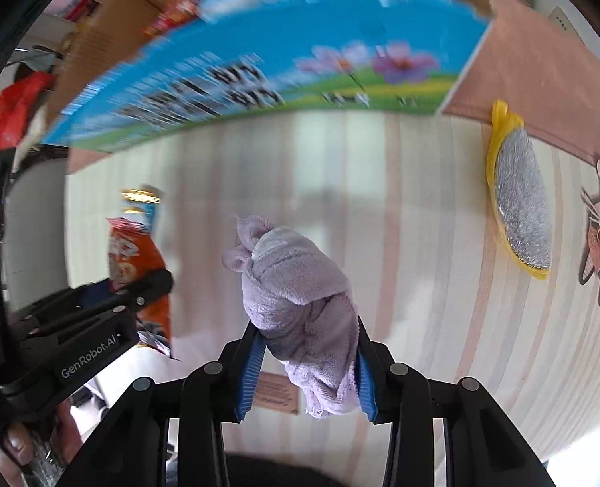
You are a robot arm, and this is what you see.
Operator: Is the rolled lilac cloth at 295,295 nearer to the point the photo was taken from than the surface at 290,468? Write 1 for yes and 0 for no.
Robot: 1
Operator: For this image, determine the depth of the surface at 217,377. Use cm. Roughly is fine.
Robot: about 7 cm
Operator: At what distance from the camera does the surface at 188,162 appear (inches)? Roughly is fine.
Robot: about 7 in
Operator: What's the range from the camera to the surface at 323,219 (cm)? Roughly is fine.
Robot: about 16 cm
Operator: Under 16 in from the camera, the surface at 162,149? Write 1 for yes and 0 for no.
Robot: 1
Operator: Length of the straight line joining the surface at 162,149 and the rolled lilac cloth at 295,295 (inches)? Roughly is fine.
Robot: about 8 in
